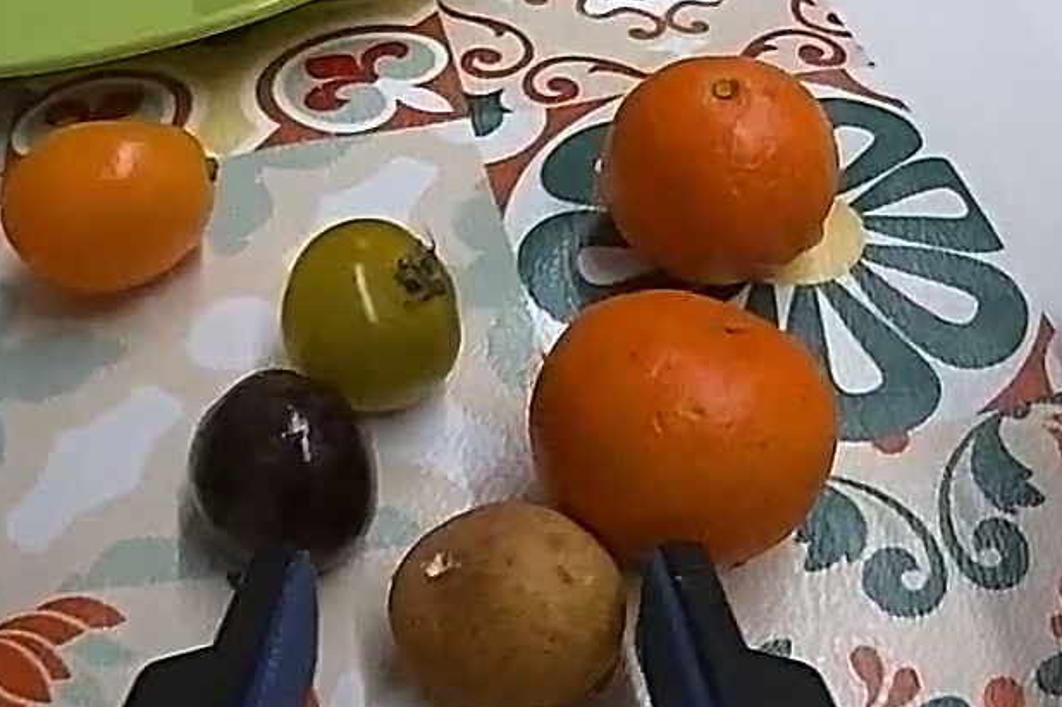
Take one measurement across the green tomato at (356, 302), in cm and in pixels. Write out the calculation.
True size ~ 2.7 cm
Opposite edges: (297, 260), (449, 367)
Apparent size = sqrt((449 - 297)**2 + (367 - 260)**2) = 186 px
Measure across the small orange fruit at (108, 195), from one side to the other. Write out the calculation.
True size ~ 2.9 cm
Opposite edges: (108, 121), (108, 293)
Apparent size = 293 - 121 = 172 px
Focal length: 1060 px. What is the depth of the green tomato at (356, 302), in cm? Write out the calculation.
Distance = focal length * true size / apparent size = 1060 * 2.7 / 186 = 15.4 cm
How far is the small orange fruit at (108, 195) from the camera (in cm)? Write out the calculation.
Distance = focal length * true size / apparent size = 1060 * 2.9 / 172 = 17.9 cm
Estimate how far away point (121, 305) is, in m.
0.181
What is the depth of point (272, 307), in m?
0.180
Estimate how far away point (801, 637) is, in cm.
13.6
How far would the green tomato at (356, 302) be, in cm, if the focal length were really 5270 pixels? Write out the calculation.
Distance = focal length * true size / apparent size = 5270 * 2.7 / 186 = 76.5 cm
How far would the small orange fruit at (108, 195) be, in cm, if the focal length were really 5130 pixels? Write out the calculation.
Distance = focal length * true size / apparent size = 5130 * 2.9 / 172 = 86.5 cm
